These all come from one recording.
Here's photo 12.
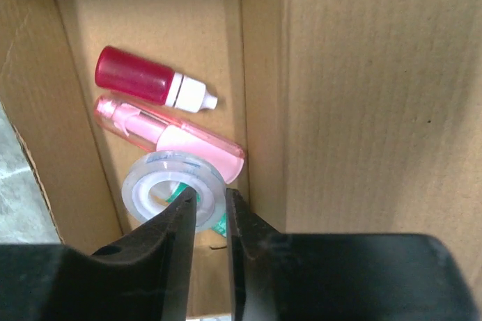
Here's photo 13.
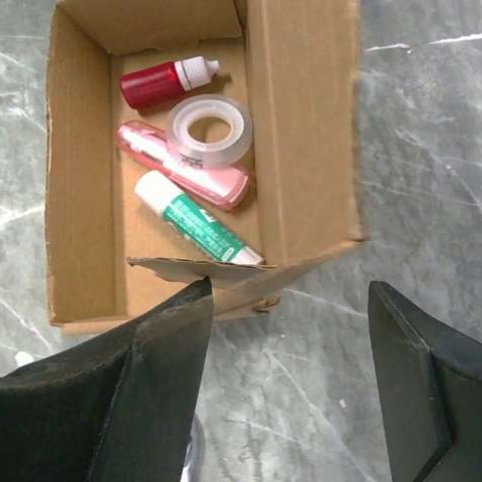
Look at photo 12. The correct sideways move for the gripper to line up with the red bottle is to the left.
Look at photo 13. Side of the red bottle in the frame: left.
